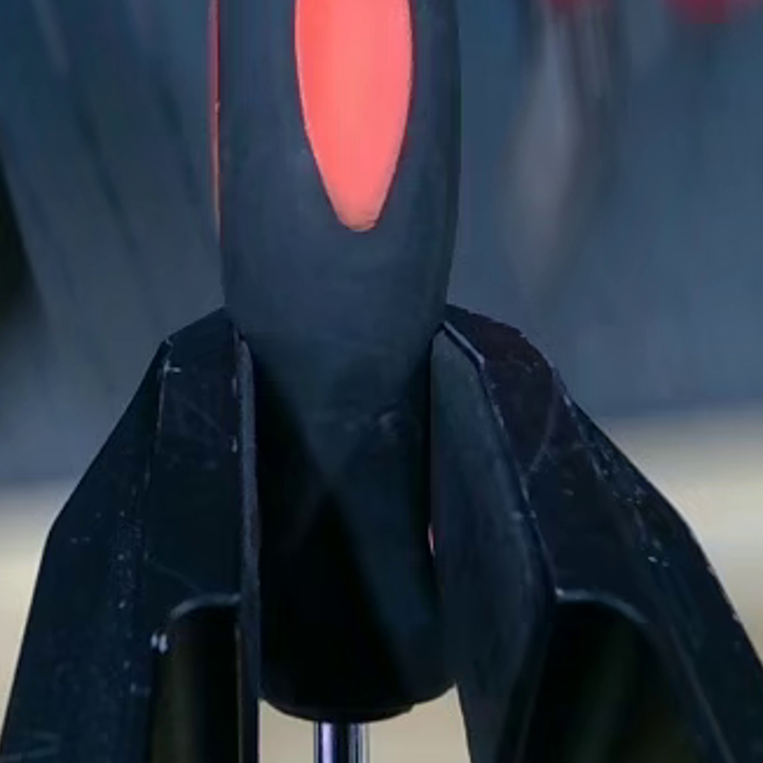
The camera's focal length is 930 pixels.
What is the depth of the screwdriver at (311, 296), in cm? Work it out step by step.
True span ≈ 2.0 cm
Opposite edges: (226, 298), (446, 293)
Span in the image = √((446 − 226)² + (298 − 293)²) = 220 px
Distance from the camera = focal length × true span / span in the image = 930 × 2.0 / 220 = 8.5 cm
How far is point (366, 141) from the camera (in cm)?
8.2
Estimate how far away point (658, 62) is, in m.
0.258
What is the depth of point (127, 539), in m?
0.066
